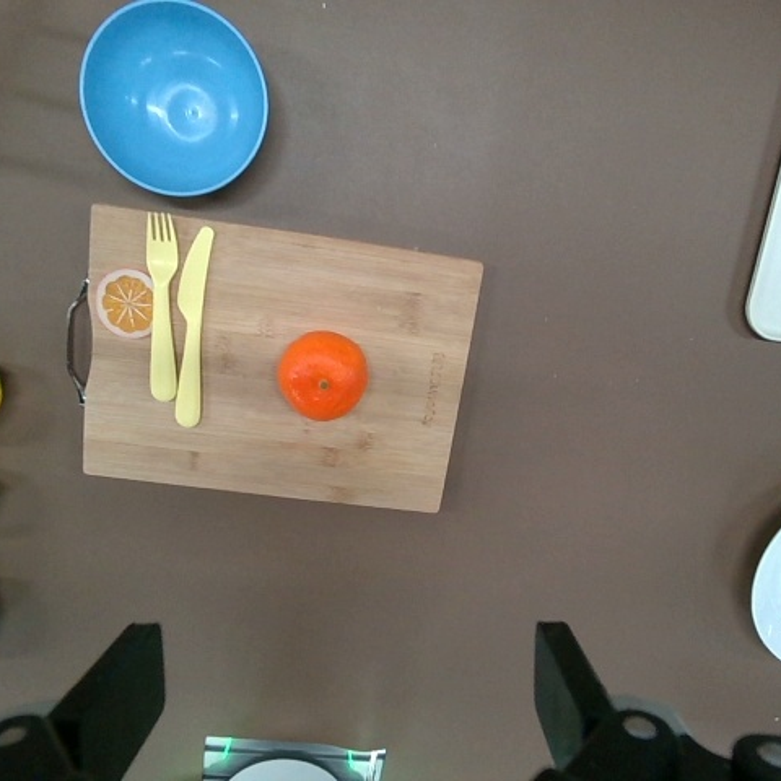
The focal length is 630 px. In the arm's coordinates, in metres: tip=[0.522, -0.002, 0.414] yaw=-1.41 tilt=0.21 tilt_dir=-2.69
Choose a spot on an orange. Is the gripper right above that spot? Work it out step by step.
Orange: at (322, 370)
Spot straight below the gripper: (349, 343)
Offset right in the picture ≈ -0.021 m
Offset up in the picture ≈ -0.016 m
Picture right, in the arm's axes = (cos(yaw), sin(yaw)) = (cos(-1.41), sin(-1.41)) = (0.160, -0.987)
Picture up, in the arm's axes = (-sin(yaw), cos(yaw)) = (0.987, 0.160)
Move = offset right · picture right + offset up · picture up = -0.021 · (0.160, -0.987) + (-0.016) · (0.987, 0.160) = (-0.019, 0.018) m
New position = tip + move = (0.522, -0.002) + (-0.019, 0.018) = (0.503, 0.016) m
Length of the move = √((-0.019)² + 0.018²) = 0.026 m
Lined up (within 0.02 m)? 0.026 ≥ 0.02, so no
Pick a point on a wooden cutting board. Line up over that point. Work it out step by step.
Wooden cutting board: at (282, 285)
Spot straight below the gripper: (349, 343)
Offset right in the picture ≈ -0.055 m
Offset up in the picture ≈ 0.044 m
Picture right, in the arm's axes = (cos(yaw), sin(yaw)) = (cos(-1.41), sin(-1.41)) = (0.160, -0.987)
Picture up, in the arm's axes = (-sin(yaw), cos(yaw)) = (0.987, 0.160)
Move = offset right · picture right + offset up · picture up = -0.055 · (0.160, -0.987) + 0.044 · (0.987, 0.160) = (0.035, 0.061) m
New position = tip + move = (0.522, -0.002) + (0.035, 0.061) = (0.557, 0.059) m
Length of the move = √(0.035² + 0.061²) = 0.070 m
Already lined up (within 0.02 m)? 0.070 ≥ 0.02, so no
